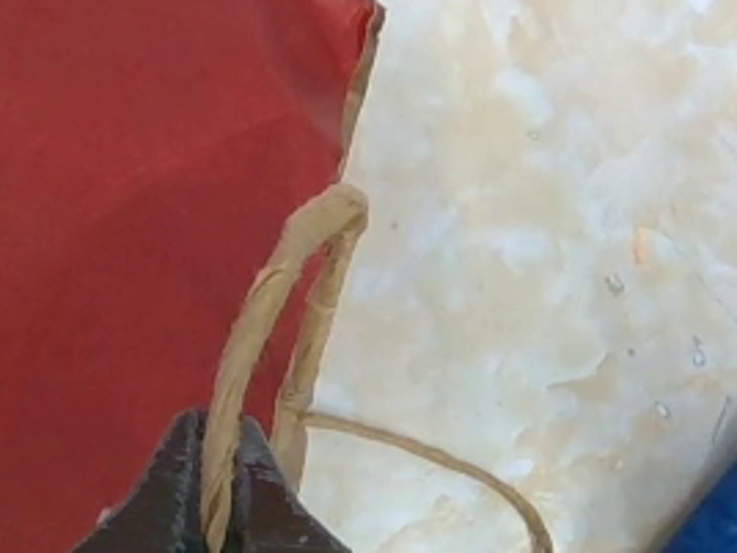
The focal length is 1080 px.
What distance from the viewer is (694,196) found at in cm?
41.7

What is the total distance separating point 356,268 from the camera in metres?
0.38

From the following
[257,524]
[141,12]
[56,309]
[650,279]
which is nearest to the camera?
[257,524]

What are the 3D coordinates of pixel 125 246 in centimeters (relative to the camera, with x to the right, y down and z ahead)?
(-7.9, -1.0, 34.3)

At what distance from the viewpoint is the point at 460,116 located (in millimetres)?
404

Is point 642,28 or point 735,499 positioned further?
point 642,28

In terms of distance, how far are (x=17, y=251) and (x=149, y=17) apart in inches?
3.74

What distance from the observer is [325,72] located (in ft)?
1.26

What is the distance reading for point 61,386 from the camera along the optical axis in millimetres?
328

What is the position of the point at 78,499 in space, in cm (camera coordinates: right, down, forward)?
(-9.1, 7.0, 32.6)

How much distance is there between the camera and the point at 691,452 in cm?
39.7

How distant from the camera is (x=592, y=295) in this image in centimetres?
40.1

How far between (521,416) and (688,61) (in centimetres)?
15.2

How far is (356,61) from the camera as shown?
391 millimetres

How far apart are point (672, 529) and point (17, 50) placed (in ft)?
0.91

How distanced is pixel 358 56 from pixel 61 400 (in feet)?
0.54

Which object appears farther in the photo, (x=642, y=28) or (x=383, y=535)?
(x=642, y=28)

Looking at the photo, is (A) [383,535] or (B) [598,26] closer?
(A) [383,535]

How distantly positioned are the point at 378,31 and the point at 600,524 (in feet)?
0.63

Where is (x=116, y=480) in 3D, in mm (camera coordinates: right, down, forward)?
(-80, 65, 333)

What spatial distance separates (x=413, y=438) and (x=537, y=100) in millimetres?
134

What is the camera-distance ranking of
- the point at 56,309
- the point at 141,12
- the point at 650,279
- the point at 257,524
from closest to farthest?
the point at 257,524 < the point at 56,309 < the point at 141,12 < the point at 650,279

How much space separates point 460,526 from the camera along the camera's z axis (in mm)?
374
